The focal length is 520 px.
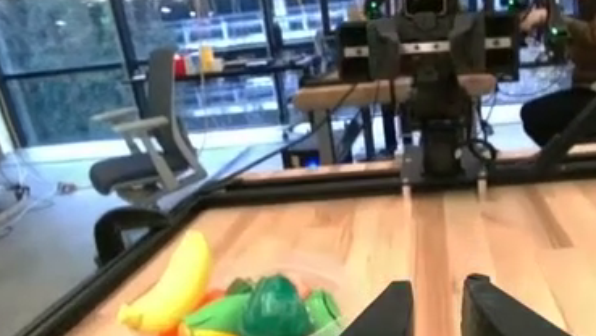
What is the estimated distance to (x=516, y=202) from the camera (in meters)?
0.650

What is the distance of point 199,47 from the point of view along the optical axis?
4577 millimetres

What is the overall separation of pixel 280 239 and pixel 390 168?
0.834 feet

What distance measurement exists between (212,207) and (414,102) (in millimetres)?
344

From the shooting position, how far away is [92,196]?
168.91 inches

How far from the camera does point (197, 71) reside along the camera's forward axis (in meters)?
4.532

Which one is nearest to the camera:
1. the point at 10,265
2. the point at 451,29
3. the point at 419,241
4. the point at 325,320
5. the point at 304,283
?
the point at 325,320

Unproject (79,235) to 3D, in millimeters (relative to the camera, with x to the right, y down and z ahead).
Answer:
(-1334, 426, 3484)

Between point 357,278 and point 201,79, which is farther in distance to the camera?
point 201,79

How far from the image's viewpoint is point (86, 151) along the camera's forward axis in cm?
506.0

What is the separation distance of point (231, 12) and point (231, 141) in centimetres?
106.4

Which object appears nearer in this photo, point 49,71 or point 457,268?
point 457,268

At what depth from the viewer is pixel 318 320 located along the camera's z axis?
1.273 ft

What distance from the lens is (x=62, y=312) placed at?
20.74 inches

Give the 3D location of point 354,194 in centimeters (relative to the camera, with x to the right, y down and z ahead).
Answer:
(8.5, 4.0, 77.4)

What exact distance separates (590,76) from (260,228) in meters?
2.051

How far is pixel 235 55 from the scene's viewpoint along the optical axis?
15.263ft
